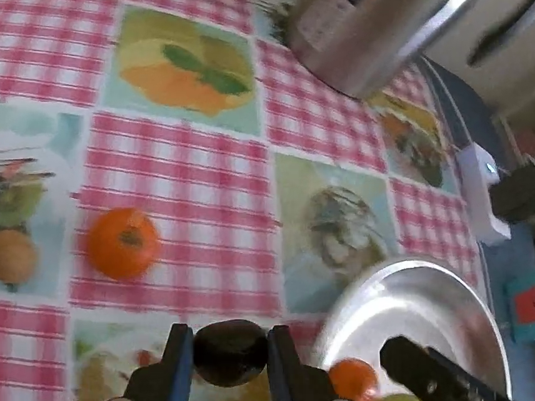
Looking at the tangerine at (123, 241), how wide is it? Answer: About 3.5 centimeters
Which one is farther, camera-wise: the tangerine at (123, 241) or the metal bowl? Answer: The metal bowl
